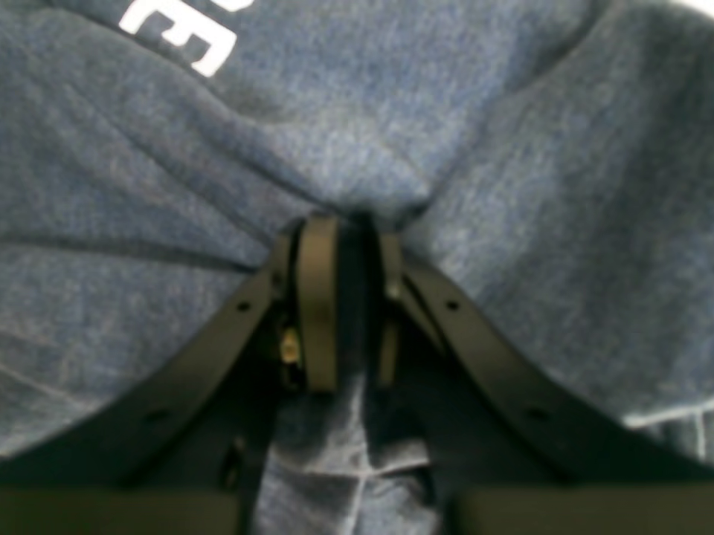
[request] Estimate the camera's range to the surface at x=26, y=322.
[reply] 103 millimetres
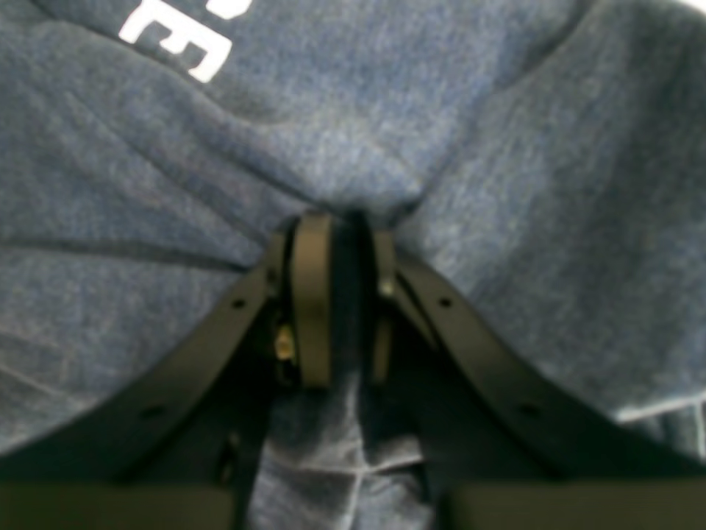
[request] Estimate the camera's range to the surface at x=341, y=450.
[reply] 93 millimetres
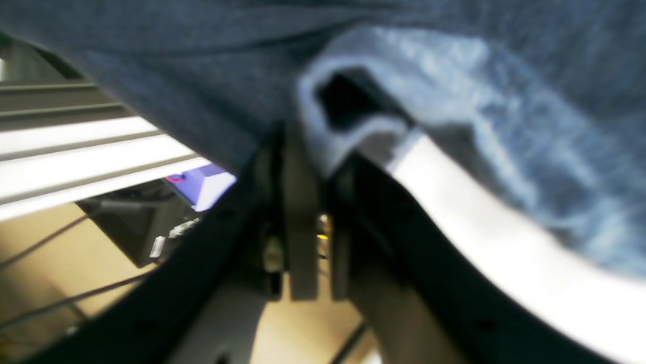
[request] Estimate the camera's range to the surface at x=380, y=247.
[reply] 80 millimetres
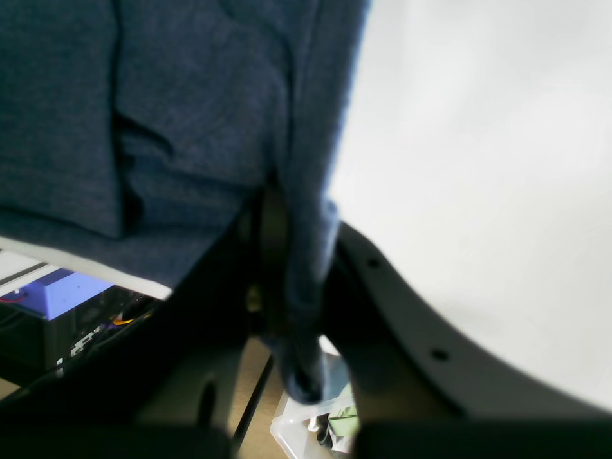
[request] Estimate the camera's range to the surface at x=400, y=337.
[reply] 61 millimetres
